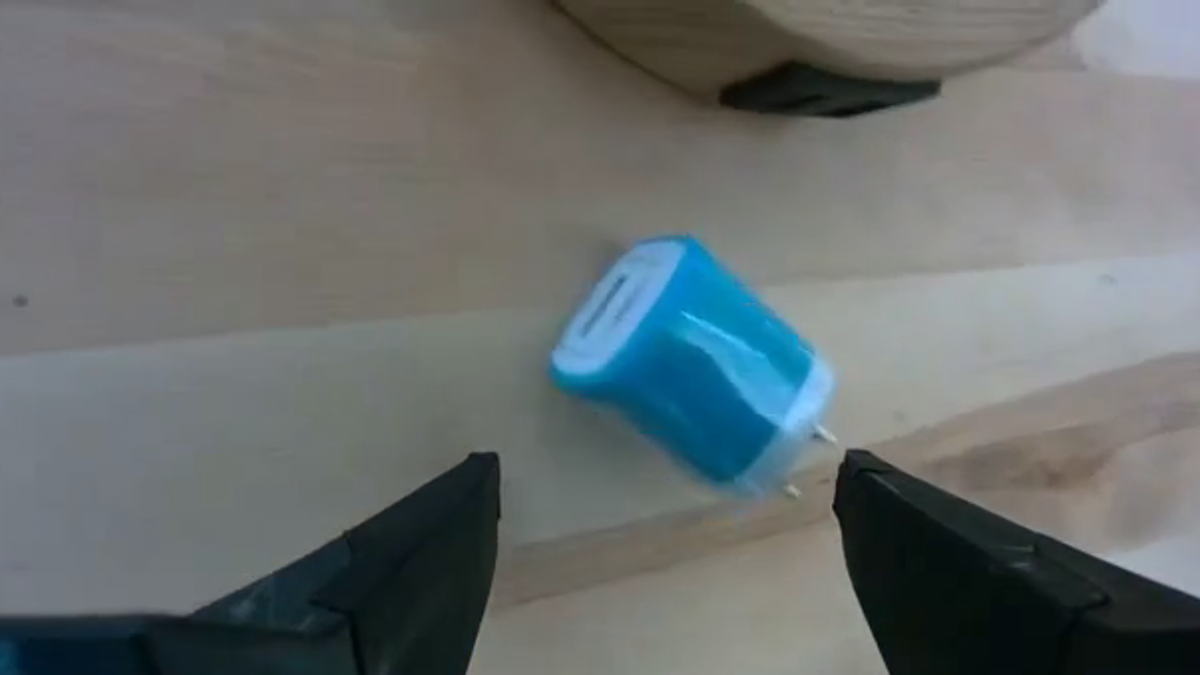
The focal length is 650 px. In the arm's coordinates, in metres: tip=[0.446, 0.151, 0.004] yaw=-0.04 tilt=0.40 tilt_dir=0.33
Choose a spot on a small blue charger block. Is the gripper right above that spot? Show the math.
Small blue charger block: at (679, 351)
Spot straight below the gripper: (640, 452)
Offset right in the image ≈ -0.005 m, after correcting for the viewing angle (in raw pixels, the point is right of the landing spot)
Offset up in the image ≈ 0.024 m
Image right, in the arm's axes = (cos(yaw), sin(yaw)) = (cos(-0.04), sin(-0.04)) = (0.999, -0.040)
Image up, in the arm's axes = (-sin(yaw), cos(yaw)) = (0.040, 0.999)
Move = offset right × image right + offset up × image up = -0.005 × (0.999, -0.040) + 0.024 × (0.040, 0.999) = (-0.004, 0.024) m
Goal = tip + move = (0.446, 0.151) + (-0.004, 0.024) = (0.442, 0.175) m
Length of the move = √((-0.004)² + 0.024²) = 0.024 m
Lined up (within 0.02 m)? 0.024 ≥ 0.02, so no
